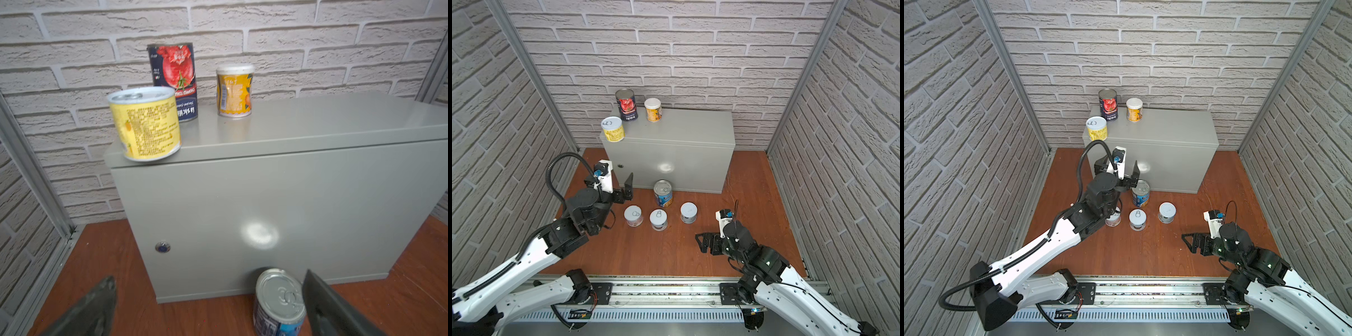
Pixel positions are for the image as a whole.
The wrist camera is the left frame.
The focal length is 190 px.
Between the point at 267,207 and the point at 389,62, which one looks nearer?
the point at 267,207

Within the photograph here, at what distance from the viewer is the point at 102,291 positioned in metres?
0.076

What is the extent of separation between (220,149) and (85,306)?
0.204 m

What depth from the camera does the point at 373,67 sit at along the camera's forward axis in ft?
1.972

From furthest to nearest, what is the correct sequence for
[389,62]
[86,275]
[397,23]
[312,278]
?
[389,62]
[397,23]
[86,275]
[312,278]

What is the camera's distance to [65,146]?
1.673 ft

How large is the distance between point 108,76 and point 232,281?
54.3 centimetres

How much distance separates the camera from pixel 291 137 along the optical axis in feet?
0.848

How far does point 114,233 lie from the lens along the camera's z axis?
0.569 meters

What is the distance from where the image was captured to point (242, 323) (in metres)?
0.381

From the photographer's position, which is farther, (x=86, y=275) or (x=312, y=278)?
(x=86, y=275)

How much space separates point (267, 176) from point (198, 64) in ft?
1.181

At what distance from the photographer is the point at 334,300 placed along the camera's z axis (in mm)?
74

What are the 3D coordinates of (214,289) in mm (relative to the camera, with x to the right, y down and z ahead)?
(-21, 251, 409)

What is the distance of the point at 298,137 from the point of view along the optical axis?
10.24 inches

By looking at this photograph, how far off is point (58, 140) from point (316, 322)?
2.192ft

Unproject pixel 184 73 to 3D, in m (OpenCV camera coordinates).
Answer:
(-0.063, -0.139, 0.299)
